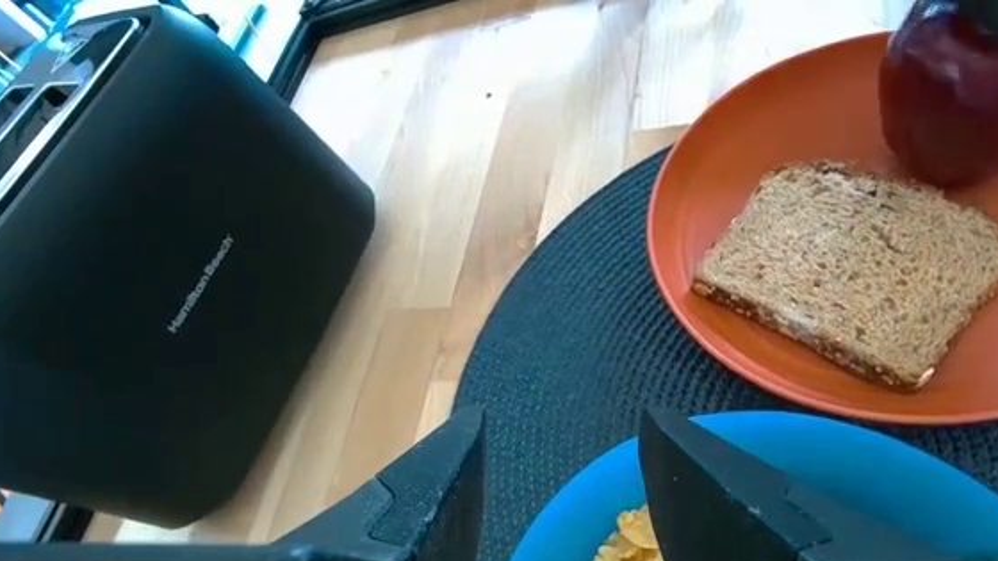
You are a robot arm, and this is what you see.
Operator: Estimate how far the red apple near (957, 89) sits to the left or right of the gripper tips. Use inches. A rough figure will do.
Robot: About 6 in to the right, I think.
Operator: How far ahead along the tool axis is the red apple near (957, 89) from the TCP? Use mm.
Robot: Close to 127 mm.
